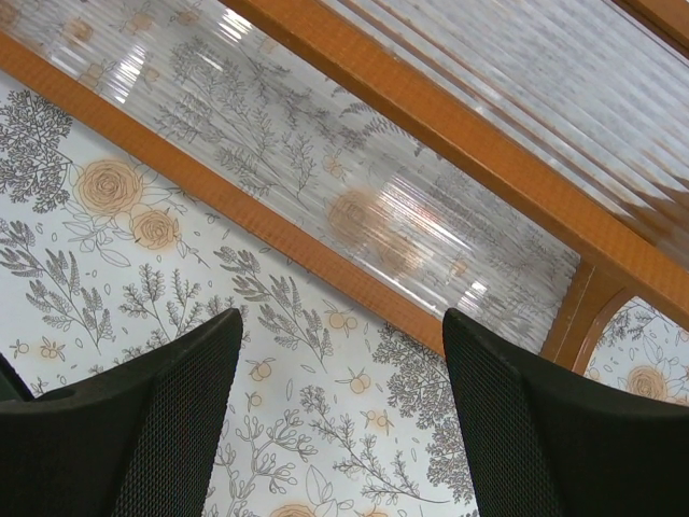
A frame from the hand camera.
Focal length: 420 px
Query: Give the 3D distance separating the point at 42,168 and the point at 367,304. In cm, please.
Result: 23.3 cm
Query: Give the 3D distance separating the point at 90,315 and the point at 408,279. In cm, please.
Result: 21.6 cm
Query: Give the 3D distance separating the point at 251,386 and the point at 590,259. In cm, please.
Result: 21.4 cm
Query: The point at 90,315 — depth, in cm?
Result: 26.8 cm
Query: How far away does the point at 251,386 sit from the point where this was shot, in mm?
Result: 282 mm
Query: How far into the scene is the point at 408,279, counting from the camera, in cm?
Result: 31.5 cm
